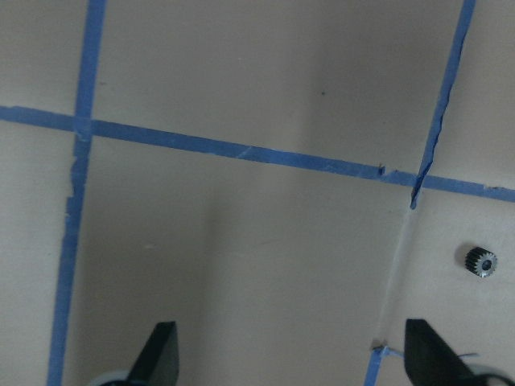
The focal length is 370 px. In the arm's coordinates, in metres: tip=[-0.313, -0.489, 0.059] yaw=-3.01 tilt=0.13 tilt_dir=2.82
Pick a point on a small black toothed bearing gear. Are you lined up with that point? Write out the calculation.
Small black toothed bearing gear: pixel (479, 261)
Going straight down, the gripper lands at: (262, 258)
Gap right in the image ≈ 0.163 m
Gap up in the image ≈ -0.012 m
Image right, in the arm's axes = (cos(yaw), sin(yaw)) = (cos(-3.01), sin(-3.01)) = (-0.991, -0.131)
Image up, in the arm's axes = (-sin(yaw), cos(yaw)) = (0.131, -0.991)
Move = gap right × image right + gap up × image up = 0.163 × (-0.991, -0.131) + (-0.012) × (0.131, -0.991) = (-0.163, -0.009) m
New position = tip + move = (-0.313, -0.489) + (-0.163, -0.009) = (-0.476, -0.498) m
Distance to move = √((-0.163)² + (-0.009)²) = 0.163 m
Lined up (within 0.02 m)? 0.163 ≥ 0.02, so no
